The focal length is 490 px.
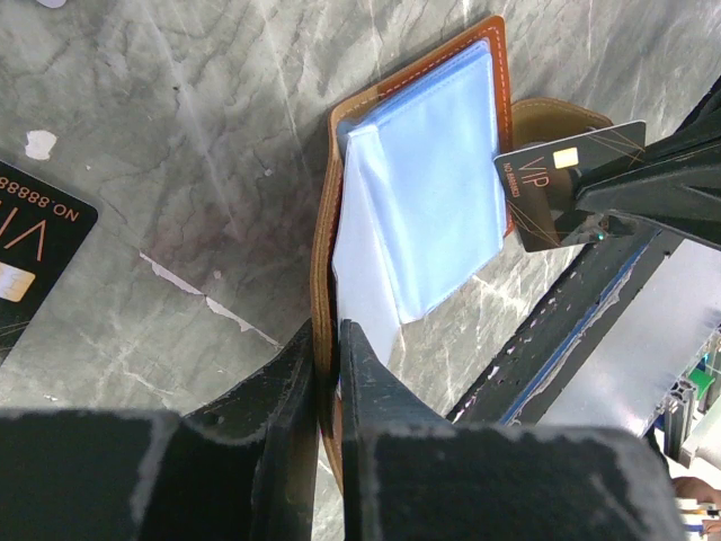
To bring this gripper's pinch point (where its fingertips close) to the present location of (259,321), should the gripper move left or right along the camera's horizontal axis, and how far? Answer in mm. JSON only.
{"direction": "left", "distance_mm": 28}

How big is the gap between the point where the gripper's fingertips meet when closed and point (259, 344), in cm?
4.3

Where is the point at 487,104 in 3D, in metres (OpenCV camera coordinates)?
(0.047, -0.062, 0.182)

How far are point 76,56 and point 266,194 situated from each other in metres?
0.062

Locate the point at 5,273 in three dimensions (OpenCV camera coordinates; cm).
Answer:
(-8.6, 0.1, 11.5)

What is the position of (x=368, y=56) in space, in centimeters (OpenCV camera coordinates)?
(0.3, -6.8, 15.5)

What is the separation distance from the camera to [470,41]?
0.567 ft

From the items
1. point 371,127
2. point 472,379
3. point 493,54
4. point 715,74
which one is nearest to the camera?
point 371,127

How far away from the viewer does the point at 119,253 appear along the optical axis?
13.3 centimetres

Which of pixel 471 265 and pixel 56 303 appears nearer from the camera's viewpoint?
pixel 56 303

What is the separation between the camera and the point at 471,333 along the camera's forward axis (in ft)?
0.895

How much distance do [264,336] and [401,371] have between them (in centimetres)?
9.1

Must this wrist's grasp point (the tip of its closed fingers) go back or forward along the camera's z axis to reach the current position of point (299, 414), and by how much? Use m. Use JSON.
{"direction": "back", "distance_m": 0.068}

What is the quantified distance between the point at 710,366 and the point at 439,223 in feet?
2.710

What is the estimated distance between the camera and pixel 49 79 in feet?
0.350

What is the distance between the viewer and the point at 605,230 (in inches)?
8.99

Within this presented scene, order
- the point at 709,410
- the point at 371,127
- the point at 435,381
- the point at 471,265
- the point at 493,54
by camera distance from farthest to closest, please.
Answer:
1. the point at 709,410
2. the point at 435,381
3. the point at 471,265
4. the point at 493,54
5. the point at 371,127

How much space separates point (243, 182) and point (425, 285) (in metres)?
0.089

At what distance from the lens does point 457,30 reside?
0.172 metres

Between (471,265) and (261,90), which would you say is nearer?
(261,90)

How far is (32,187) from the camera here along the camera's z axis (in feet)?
0.364

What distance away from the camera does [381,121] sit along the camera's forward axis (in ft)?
0.509

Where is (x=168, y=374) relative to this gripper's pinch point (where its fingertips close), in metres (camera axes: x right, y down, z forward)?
(-0.056, 0.016, 0.011)

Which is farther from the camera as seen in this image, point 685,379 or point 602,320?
point 685,379

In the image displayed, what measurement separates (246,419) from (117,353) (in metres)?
0.091

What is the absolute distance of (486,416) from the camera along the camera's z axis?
1.085ft

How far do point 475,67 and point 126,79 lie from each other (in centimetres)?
11.4
